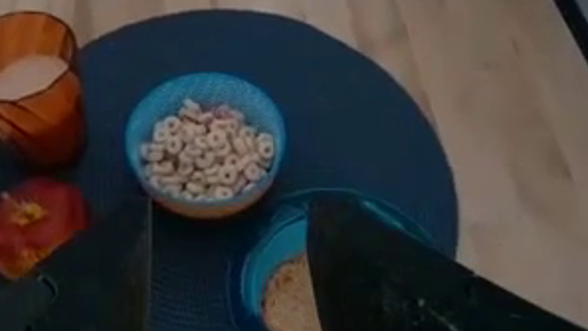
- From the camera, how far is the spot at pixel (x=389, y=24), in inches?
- 25.2 in.
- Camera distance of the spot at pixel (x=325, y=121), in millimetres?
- 566 mm.
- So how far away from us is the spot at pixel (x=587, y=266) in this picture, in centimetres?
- 51.9 cm.
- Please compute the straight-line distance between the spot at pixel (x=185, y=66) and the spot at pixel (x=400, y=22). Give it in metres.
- 0.215 m.
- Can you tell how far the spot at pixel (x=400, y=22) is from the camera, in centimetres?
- 64.1 cm.
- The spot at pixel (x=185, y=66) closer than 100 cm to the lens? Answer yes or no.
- Yes.
